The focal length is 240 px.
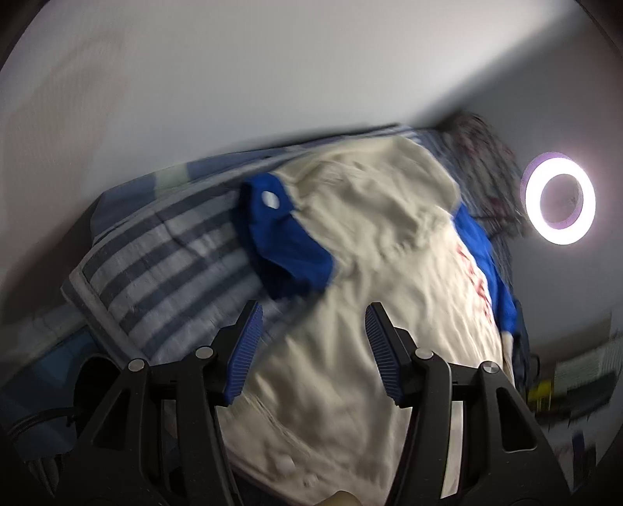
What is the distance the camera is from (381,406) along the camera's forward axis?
190mm

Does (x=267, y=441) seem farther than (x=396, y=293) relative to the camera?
No

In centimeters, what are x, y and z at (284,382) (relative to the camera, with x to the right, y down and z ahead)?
(-1.9, 9.6, 14.6)

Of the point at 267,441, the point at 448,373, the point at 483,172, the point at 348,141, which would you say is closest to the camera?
the point at 448,373

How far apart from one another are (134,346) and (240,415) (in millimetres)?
80

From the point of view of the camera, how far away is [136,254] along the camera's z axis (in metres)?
0.124

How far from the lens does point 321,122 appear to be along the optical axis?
0.966ft

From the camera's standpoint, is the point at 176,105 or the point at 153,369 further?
the point at 176,105

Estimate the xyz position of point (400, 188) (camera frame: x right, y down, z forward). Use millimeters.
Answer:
(135, -86, 343)

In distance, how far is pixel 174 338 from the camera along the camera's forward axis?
12.5 centimetres

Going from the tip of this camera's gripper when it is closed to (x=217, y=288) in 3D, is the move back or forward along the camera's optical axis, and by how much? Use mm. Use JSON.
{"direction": "forward", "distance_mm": 25}

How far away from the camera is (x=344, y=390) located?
17.9cm

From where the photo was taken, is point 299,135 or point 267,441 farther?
point 299,135

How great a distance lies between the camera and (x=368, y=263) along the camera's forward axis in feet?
0.833

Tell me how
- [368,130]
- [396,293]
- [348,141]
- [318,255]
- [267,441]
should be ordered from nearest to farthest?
[267,441] < [318,255] < [396,293] < [348,141] < [368,130]

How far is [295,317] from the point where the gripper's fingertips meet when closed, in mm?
59

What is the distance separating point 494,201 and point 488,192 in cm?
6.3

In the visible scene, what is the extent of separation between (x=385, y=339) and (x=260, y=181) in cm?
15.1

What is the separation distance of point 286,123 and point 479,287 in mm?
531

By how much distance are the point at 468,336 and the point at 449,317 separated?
0.083 m

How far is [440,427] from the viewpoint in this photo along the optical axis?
0.041 m

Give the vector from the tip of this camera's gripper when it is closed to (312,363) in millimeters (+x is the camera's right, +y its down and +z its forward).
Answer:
(1, 57, 37)

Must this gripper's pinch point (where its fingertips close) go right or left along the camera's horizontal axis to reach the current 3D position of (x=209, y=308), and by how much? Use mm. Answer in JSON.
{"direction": "left", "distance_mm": 69}

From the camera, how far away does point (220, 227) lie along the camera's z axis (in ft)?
0.559

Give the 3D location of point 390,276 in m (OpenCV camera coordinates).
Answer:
(0.093, 0.039, 0.272)

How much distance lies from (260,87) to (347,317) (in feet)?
0.715

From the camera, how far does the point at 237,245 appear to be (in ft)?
0.579
